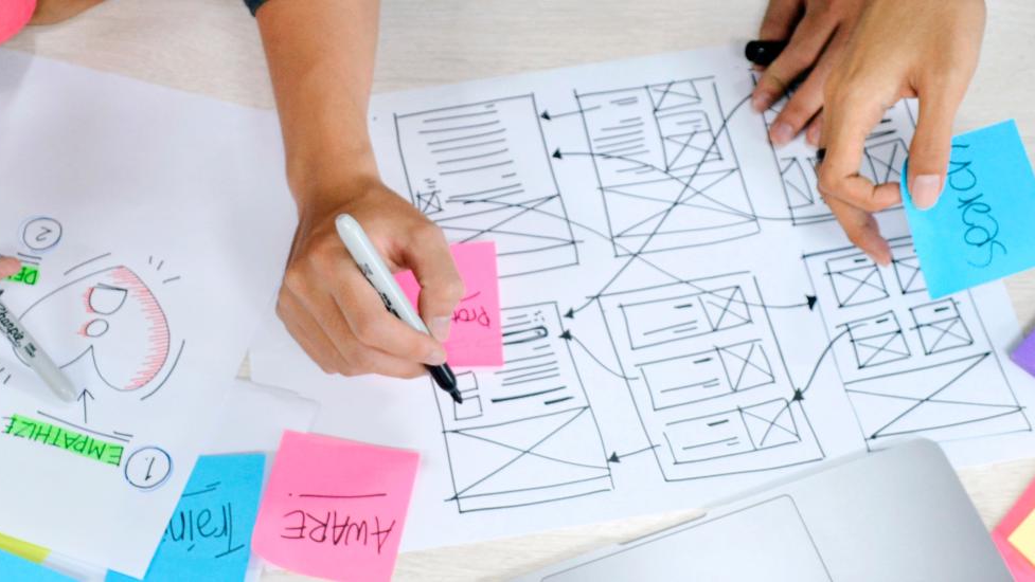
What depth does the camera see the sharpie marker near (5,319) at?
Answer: 63.8 centimetres.
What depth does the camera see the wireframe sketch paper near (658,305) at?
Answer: 66.4 centimetres.
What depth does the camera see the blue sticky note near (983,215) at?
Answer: 67.0 centimetres.
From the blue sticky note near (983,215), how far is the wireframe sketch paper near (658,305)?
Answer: 18.7 centimetres.
